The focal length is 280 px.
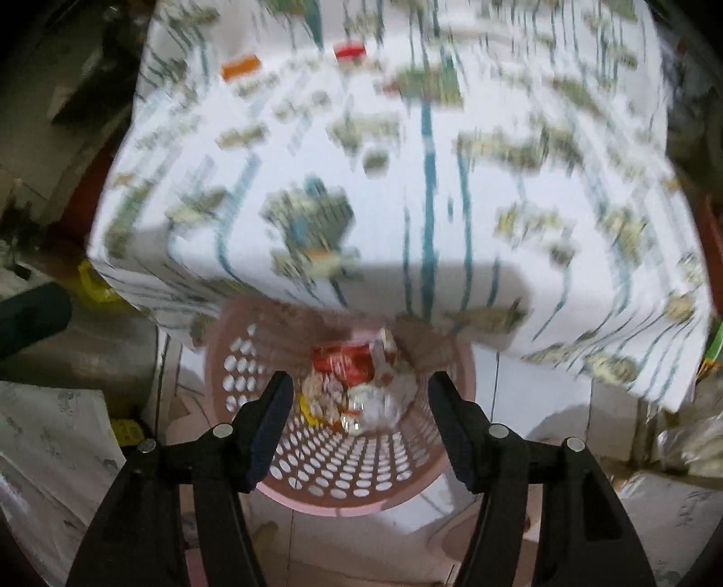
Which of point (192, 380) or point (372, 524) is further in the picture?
point (192, 380)

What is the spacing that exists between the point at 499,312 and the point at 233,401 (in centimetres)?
25.7

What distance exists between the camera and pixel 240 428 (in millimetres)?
76

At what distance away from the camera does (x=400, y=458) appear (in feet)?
0.839

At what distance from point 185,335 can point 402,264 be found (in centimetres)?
35.5

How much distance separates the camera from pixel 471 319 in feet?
0.413

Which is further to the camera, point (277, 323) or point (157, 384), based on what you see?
point (157, 384)

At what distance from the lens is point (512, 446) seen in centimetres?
6.3

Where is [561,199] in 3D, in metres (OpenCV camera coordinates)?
(0.104, -0.054, 0.110)

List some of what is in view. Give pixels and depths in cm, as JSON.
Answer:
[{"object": "pink basket", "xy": [344, 491], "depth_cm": 21.6}, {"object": "patterned tablecloth", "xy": [407, 204], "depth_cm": 11.9}]

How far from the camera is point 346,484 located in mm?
229

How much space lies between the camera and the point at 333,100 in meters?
0.155

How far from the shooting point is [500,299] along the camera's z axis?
4.35 inches

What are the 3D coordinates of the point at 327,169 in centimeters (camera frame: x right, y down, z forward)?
(-1.8, -7.0, 13.3)

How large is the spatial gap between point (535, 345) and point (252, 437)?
0.485ft

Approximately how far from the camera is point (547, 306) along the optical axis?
0.106 meters

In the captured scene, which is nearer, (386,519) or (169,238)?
(169,238)

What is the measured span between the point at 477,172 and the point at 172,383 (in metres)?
0.605
